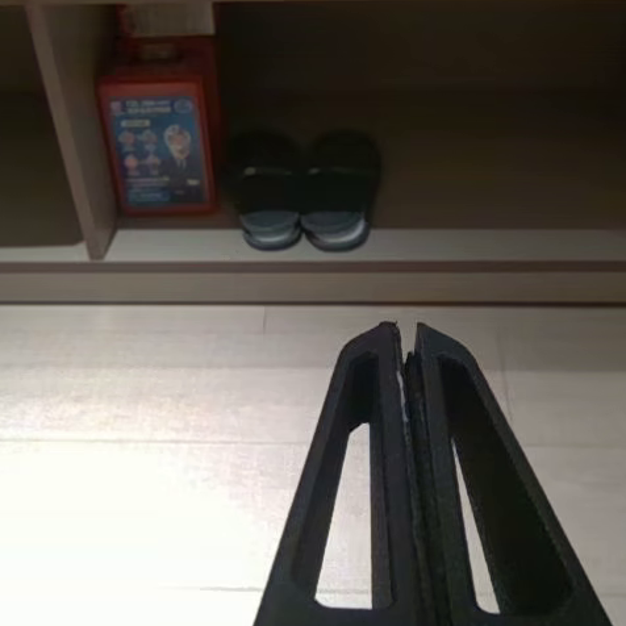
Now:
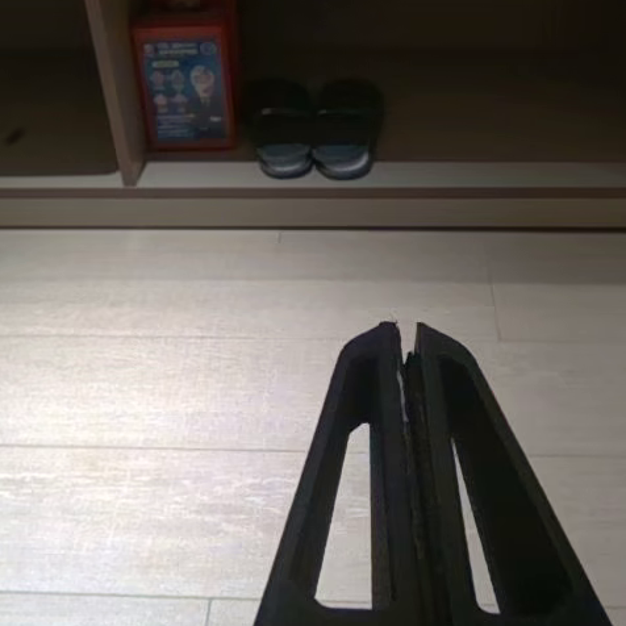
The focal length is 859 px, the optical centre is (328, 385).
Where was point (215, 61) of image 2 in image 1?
[191, 119]
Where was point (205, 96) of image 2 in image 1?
[181, 158]
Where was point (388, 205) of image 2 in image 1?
[387, 280]
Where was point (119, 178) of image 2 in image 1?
[84, 250]
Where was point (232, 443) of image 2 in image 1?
[209, 579]
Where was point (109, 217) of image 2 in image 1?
[75, 293]
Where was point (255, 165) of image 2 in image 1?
[238, 234]
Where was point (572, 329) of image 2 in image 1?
[597, 429]
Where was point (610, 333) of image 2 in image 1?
out of view
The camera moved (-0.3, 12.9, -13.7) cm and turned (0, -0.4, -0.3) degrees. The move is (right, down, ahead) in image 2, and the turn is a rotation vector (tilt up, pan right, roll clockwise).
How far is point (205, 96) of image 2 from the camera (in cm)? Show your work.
Same point in image 1: (181, 158)
Lens distortion: small
Without the rotation = (181, 158) rotated by (0, 0.4, 0.3) degrees = (188, 158)
Shift in y = 158 - 96 = 62 px
Pixels from centre = 158 - 385 = -227 px
Depth = (focal length · move down - pixels from centre · move ahead) / shift = (859 · 12.9 - (-227) · (-13.7)) / 62 = (11081.1 - 3109.9) / 62 = 7971.2 / 62 = 128.6 cm
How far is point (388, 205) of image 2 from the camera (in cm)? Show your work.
Same point in image 1: (387, 280)
Lens distortion: small
Without the rotation = (387, 280) rotated by (0, 0.4, 0.3) degrees = (394, 280)
Shift in y = 280 - 205 = 75 px
Pixels from centre = 280 - 385 = -105 px
Depth = (focal length · move down - pixels from centre · move ahead) / shift = (859 · 12.9 - (-105) · (-13.7)) / 75 = (11081.1 - 1438.5) / 75 = 9642.6 / 75 = 128.6 cm
